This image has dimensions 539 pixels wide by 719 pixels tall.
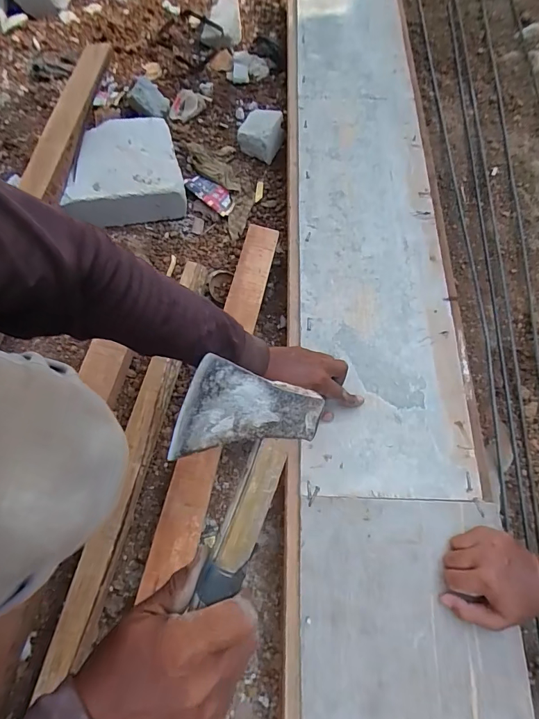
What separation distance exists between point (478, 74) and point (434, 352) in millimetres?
784

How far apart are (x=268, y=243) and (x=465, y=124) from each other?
0.567 metres

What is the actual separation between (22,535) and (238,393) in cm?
12.3

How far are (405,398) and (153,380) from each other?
1.218ft

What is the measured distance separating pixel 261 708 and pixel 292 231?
710mm

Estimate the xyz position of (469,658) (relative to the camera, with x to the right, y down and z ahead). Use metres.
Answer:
(0.232, 0.348, 0.472)

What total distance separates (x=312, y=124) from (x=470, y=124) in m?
0.372

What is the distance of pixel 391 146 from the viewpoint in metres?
0.797

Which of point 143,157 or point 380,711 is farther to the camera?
point 143,157

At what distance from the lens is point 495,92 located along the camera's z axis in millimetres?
940

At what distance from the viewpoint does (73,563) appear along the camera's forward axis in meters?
0.560

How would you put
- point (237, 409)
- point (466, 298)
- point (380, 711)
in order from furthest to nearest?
point (466, 298)
point (380, 711)
point (237, 409)

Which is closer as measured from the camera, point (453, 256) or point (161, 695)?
point (161, 695)

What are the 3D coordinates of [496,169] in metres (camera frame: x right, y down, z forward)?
(0.487, -0.408, 0.870)

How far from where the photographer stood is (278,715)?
517 millimetres

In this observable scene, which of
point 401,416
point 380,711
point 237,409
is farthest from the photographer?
point 401,416

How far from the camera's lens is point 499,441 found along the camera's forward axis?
2.200 feet

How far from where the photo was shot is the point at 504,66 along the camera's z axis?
0.959m

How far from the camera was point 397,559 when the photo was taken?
1.670 ft

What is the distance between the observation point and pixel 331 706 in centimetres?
45.2

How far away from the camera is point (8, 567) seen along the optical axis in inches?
7.50

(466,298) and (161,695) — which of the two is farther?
(466,298)

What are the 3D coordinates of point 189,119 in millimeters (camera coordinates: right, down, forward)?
(-194, -579, 981)
